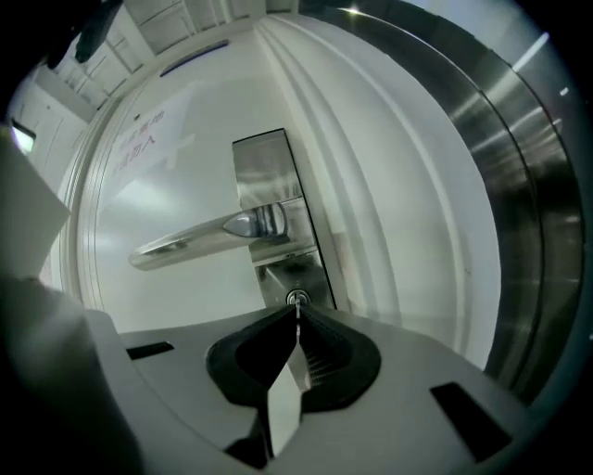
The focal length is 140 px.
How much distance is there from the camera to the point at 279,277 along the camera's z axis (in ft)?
0.428

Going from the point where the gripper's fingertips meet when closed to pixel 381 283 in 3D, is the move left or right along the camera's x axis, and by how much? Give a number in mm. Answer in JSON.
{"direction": "right", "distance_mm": 77}

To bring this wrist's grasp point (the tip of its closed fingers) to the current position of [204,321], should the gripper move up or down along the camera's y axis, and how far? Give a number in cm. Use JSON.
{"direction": "down", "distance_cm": 5.2}

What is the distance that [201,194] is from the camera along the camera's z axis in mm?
149

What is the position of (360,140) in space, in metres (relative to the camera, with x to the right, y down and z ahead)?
(0.058, -0.092, 0.110)

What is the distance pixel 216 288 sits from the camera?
0.464ft

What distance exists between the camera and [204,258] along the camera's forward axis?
14.4cm

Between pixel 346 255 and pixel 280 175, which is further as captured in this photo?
pixel 280 175

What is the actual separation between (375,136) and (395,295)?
0.147 meters

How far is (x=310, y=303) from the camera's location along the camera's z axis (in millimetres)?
126

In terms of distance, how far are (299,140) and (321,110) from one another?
42 mm

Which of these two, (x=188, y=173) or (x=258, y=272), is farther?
(x=188, y=173)

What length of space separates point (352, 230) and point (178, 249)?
132mm

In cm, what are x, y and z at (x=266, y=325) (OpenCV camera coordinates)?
(-2.0, 5.4, 7.5)

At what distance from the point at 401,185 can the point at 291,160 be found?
11.3cm

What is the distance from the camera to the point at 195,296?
141 millimetres

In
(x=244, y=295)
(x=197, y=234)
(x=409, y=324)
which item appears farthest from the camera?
(x=244, y=295)

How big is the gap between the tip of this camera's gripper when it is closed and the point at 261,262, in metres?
0.047

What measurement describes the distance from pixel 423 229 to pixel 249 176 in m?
0.180

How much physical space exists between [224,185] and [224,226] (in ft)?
0.343

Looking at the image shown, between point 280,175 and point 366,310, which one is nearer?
point 366,310

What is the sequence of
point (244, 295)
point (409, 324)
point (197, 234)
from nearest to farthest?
point (197, 234) < point (409, 324) < point (244, 295)

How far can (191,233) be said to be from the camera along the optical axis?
76mm

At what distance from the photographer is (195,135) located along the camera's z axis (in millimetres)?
156

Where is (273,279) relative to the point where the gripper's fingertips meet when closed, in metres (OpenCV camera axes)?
(-0.018, -0.012, 0.024)

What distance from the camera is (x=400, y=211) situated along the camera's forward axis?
0.102 meters

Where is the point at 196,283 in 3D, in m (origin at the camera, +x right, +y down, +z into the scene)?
(-0.124, 0.056, 0.142)
